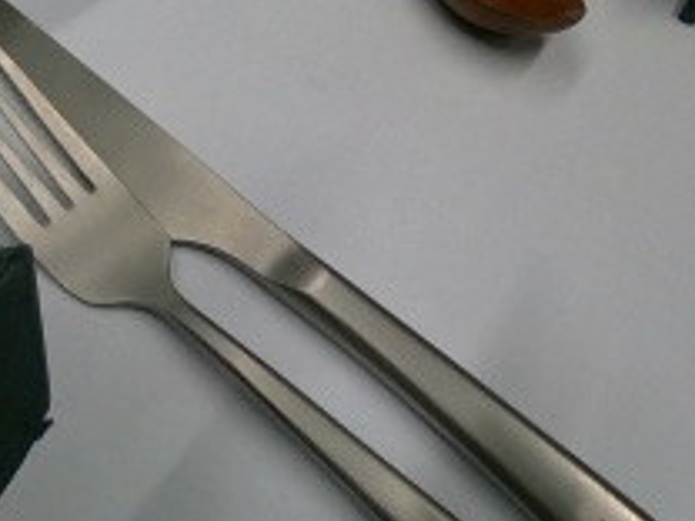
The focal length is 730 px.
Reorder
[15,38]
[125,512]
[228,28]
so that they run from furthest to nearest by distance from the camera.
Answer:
[228,28] > [15,38] > [125,512]

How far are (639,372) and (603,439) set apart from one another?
20 mm

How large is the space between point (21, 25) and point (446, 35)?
0.383 feet

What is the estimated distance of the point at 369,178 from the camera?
0.175m

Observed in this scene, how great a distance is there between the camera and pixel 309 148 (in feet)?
0.580

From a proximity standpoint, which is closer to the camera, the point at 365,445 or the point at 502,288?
the point at 365,445

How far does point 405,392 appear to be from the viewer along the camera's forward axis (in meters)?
0.141

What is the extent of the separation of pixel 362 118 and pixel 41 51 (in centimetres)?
8.1

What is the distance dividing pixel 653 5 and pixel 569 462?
174 millimetres

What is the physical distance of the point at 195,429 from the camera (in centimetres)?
13.3

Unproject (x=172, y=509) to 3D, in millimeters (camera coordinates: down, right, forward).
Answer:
(42, -30, 124)

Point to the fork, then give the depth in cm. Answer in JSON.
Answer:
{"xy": [75, 225], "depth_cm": 15.0}

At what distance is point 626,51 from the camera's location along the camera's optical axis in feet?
0.736

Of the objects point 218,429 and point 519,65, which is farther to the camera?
point 519,65

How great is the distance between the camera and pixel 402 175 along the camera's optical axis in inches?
6.99

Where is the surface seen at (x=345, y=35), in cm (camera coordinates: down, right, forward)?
(-6.5, -0.1, 20.4)

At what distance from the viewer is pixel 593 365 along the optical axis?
0.156m

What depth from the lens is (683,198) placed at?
0.626 feet
